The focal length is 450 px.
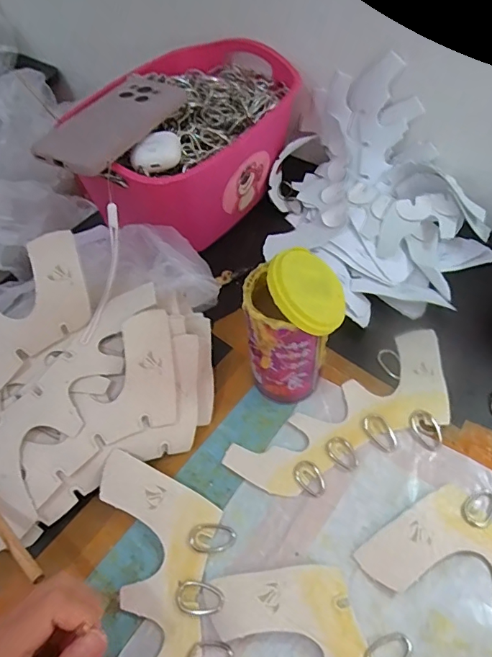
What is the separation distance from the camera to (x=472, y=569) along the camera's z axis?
32.1 centimetres

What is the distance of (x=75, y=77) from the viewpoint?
3.430ft

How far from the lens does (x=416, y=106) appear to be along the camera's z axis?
0.485m

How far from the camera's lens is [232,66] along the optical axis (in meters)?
0.575

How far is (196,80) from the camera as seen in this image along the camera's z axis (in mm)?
518

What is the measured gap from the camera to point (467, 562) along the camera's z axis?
1.062 ft

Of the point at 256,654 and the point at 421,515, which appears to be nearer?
the point at 256,654

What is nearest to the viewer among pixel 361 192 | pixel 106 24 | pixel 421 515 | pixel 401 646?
pixel 401 646

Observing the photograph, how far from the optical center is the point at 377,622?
308mm

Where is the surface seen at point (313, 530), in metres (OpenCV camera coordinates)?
(0.052, 0.154, 0.348)

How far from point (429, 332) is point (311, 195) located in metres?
0.222

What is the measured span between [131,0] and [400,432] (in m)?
1.161

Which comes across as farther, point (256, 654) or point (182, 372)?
point (182, 372)

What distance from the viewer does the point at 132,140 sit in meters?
0.431

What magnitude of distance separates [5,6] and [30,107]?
0.396 metres

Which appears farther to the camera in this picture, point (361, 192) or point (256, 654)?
point (361, 192)

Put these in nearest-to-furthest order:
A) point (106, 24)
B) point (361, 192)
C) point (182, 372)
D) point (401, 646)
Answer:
point (401, 646) → point (182, 372) → point (361, 192) → point (106, 24)

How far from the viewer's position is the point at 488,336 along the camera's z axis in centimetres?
44.5

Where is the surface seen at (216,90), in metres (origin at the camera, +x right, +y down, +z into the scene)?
(-0.034, -0.270, 0.516)

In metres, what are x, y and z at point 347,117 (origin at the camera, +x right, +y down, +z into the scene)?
(0.120, -0.250, 0.539)

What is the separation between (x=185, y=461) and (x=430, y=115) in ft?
1.429

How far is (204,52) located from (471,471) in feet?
1.780

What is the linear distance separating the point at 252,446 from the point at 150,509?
9.7 cm
